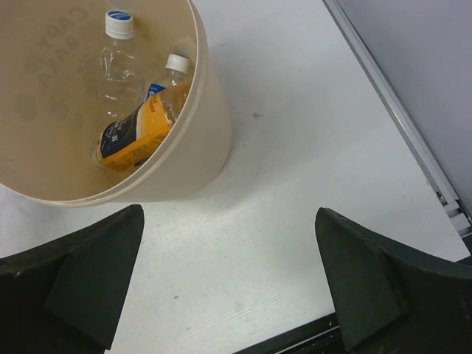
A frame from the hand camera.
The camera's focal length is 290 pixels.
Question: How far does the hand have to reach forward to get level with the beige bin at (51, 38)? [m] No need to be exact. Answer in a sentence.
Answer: Depth-wise, along the approach, the beige bin at (51, 38) lies in front of the fingers by 0.25 m.

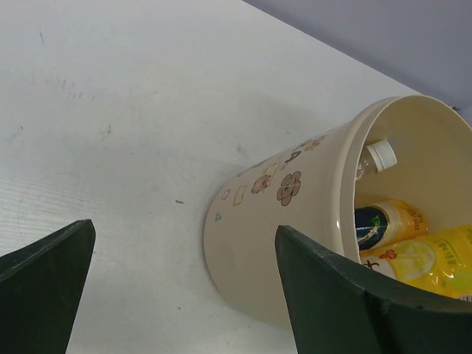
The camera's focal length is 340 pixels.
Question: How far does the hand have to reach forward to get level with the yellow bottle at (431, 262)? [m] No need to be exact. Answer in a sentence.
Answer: Depth-wise, along the approach, the yellow bottle at (431, 262) lies in front of the fingers by 0.07 m.

